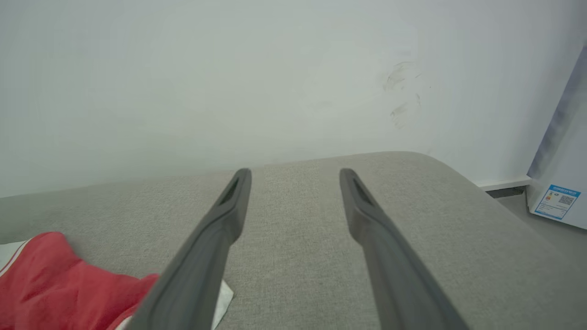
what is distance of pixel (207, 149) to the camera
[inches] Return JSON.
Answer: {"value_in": 24.3}
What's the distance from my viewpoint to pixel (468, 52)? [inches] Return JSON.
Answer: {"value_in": 21.1}
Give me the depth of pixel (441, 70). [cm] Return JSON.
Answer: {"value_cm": 55.6}
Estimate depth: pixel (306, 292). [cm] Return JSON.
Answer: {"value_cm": 21.1}
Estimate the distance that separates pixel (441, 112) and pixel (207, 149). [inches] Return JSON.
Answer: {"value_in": 26.0}
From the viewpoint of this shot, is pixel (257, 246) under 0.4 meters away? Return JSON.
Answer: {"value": true}
